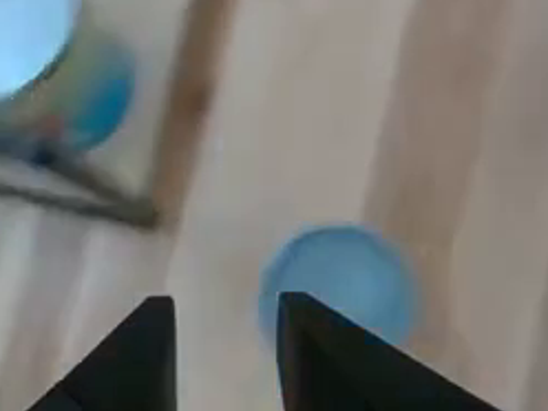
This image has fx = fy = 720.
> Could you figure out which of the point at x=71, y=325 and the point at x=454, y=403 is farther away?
It's the point at x=71, y=325.
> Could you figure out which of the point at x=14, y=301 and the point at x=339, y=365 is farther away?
It's the point at x=14, y=301.
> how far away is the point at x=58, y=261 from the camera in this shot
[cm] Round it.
That's 37 centimeters.
